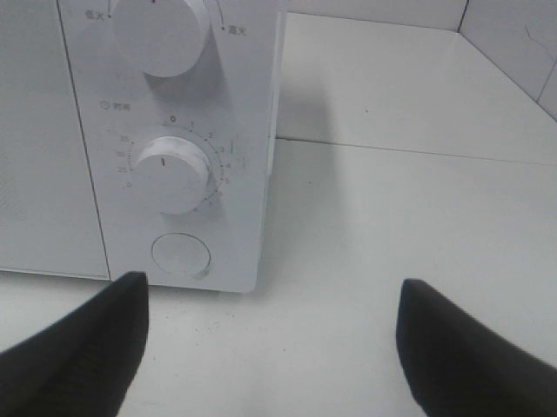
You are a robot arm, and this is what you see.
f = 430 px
* **approach-axis distance from the gripper tips to the microwave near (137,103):** 4 inches
* **forward fingertip travel left to the larger power knob near (161,35):** 3 inches
* **lateral and vertical fingertip move to the larger power knob near (161,35):** Left: 2 inches; up: 3 inches
